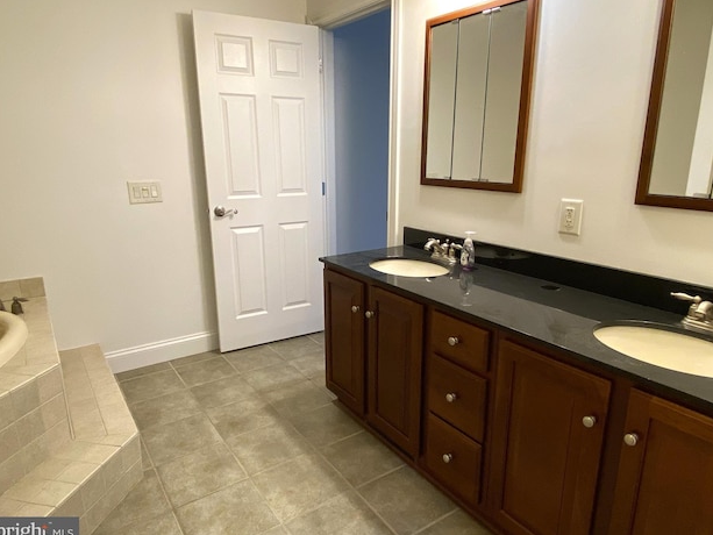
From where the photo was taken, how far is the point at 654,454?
103 cm

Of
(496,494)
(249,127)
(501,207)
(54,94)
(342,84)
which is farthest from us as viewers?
(342,84)

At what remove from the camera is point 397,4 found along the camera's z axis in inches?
88.1

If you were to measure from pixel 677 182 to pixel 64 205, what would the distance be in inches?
106

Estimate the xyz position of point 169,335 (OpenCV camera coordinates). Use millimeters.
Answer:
(-1165, 424, 2874)

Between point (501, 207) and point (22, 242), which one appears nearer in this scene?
point (501, 207)

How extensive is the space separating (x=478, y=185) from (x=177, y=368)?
6.69 feet

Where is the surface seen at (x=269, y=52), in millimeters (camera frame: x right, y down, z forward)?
(-516, -1271, 2730)

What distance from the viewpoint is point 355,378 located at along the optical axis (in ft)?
6.89

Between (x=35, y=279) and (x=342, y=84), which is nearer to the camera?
(x=35, y=279)

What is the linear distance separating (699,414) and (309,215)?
8.08 feet

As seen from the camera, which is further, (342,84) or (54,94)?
(342,84)

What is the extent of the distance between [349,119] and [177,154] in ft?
4.22

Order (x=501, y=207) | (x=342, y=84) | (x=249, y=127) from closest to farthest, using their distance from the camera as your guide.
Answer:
(x=501, y=207), (x=249, y=127), (x=342, y=84)

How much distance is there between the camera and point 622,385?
1.08m

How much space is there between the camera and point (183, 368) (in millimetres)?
2787

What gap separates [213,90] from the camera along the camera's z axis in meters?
2.60

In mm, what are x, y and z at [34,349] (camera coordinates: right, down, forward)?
(-1265, 322, 1818)

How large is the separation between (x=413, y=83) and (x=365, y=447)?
172cm

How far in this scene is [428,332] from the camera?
1640 millimetres

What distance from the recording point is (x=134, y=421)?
2.03 m

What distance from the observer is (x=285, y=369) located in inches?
109

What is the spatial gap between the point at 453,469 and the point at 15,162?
2.45m
